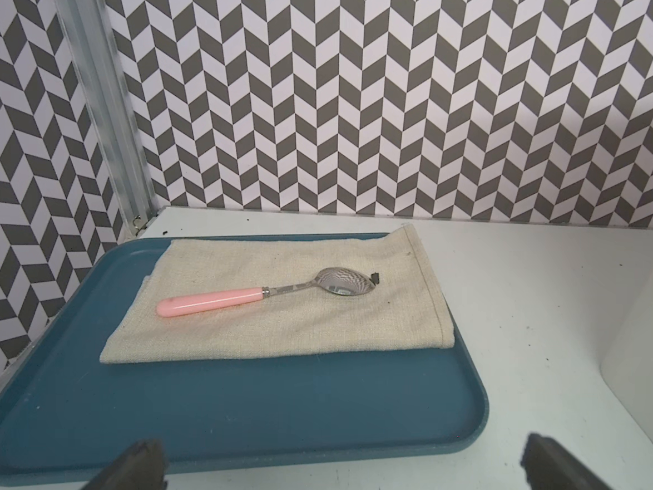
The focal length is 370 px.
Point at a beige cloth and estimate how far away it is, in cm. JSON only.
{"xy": [312, 321], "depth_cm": 29.5}
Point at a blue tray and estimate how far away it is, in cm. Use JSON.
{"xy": [337, 407], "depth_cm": 25.0}
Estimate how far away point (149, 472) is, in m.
0.084
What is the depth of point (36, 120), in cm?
35.8
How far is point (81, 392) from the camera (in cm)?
26.0
